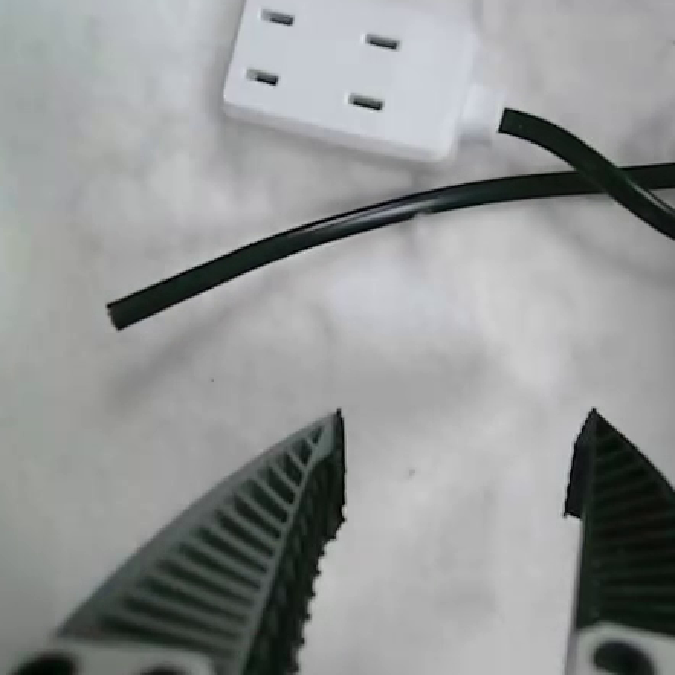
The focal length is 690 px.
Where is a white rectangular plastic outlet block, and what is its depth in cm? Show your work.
Location: (332, 67)
Edge pixels: (236, 42), (466, 100)
Size in the image = √((466 - 236)² + (100 - 42)²) = 237 px
Actual size ≈ 4.8 cm
Distance from the camera = focal length · actual size / size in the image = 690 · 4.8 / 237 = 14.0 cm
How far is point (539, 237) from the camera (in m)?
0.148
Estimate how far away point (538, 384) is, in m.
0.148
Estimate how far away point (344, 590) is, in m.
0.156
